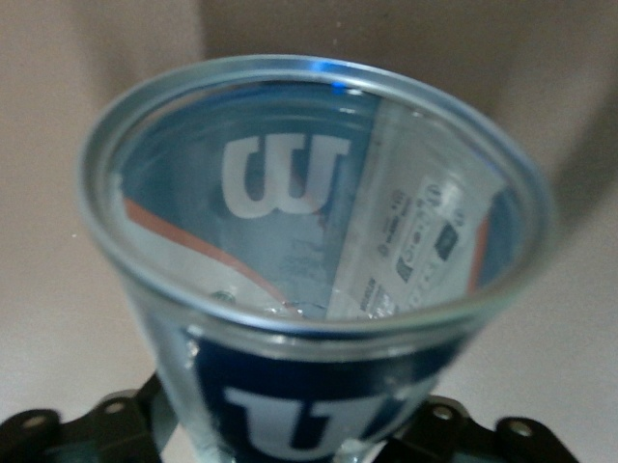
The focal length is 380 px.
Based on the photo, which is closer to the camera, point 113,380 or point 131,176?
point 131,176

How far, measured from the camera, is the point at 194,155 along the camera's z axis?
0.378 feet

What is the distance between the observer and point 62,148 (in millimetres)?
119

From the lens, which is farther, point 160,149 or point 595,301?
point 595,301

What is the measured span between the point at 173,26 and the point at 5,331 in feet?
0.763

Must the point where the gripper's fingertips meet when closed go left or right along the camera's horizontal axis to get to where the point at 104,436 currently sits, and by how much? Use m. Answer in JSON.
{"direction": "left", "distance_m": 0.041}

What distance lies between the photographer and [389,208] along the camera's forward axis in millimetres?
121

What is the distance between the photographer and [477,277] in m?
0.125

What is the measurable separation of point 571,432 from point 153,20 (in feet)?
0.904

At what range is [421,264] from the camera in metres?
0.131

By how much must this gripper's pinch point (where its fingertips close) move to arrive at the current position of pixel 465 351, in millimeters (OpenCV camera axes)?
(79, -11, 1)

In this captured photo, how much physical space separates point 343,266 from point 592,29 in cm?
9.6

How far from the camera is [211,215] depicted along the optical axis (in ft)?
0.426

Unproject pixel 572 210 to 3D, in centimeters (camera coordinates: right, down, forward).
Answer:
(7.6, -0.7, 10.8)

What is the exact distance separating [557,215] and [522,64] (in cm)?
5.0

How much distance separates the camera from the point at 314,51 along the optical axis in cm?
8.9

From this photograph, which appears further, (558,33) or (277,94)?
(277,94)

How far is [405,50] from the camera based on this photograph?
0.280 feet

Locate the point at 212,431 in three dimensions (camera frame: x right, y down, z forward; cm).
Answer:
(-2.8, 5.6, 10.6)

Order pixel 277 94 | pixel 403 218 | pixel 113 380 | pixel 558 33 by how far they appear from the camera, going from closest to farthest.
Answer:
pixel 558 33 < pixel 277 94 < pixel 403 218 < pixel 113 380

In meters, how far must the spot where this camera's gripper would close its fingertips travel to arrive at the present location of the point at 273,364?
0.084

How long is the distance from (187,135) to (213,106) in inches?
0.51

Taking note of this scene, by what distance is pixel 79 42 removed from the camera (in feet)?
0.308

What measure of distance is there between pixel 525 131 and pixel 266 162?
7.2 centimetres

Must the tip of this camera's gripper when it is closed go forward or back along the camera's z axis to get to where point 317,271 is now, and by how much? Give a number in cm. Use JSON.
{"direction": "back", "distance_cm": 1.9}

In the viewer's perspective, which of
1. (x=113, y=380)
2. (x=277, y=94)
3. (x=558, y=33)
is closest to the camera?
(x=558, y=33)

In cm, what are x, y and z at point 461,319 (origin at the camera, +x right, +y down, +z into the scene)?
(5.2, 3.0, 13.1)
